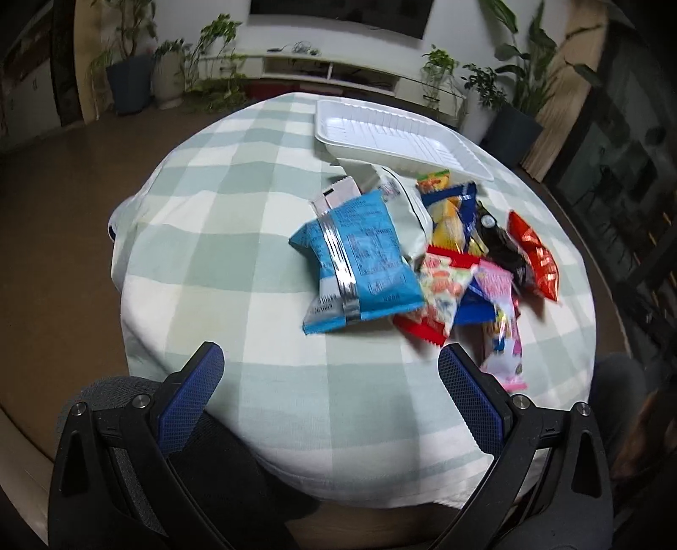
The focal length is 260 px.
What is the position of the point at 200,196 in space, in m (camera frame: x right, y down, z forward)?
(-0.134, -0.077, 0.240)

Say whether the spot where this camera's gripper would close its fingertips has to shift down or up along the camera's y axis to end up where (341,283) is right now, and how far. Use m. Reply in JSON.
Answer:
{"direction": "up", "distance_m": 0.027}

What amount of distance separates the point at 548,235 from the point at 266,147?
1.562 ft

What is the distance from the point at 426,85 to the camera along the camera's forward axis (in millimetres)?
1438

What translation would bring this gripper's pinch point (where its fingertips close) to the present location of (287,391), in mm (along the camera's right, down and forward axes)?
(-27, 40, 20)

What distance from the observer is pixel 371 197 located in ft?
0.67

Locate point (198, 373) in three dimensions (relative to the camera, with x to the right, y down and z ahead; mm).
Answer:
(-48, 37, 82)

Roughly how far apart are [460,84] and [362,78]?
0.79 m

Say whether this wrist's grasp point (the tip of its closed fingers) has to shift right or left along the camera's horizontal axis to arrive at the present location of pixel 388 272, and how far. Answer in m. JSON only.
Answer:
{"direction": "right", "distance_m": 0.038}

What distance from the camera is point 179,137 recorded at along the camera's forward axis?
1.24 m

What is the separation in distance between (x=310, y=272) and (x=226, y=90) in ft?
6.69

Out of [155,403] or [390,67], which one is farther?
[390,67]

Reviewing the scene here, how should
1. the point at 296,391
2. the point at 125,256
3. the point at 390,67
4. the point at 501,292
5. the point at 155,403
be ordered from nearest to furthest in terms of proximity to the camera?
the point at 155,403
the point at 296,391
the point at 501,292
the point at 125,256
the point at 390,67

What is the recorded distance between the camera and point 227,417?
0.436ft

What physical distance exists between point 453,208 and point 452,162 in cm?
26.8

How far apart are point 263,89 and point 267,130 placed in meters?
1.82

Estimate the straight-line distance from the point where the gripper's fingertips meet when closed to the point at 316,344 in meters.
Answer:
0.05

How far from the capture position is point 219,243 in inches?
8.24

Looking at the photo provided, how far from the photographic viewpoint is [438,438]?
0.459 feet

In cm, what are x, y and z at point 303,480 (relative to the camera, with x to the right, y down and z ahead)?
(-1.7, 12.9, 12.4)

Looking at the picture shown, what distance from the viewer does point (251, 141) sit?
0.32 m

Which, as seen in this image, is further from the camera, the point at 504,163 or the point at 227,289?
the point at 504,163

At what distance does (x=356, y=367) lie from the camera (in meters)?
0.17

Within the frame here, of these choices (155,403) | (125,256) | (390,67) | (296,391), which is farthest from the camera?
(390,67)

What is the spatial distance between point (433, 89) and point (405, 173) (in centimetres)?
174.0

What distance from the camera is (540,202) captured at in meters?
0.42
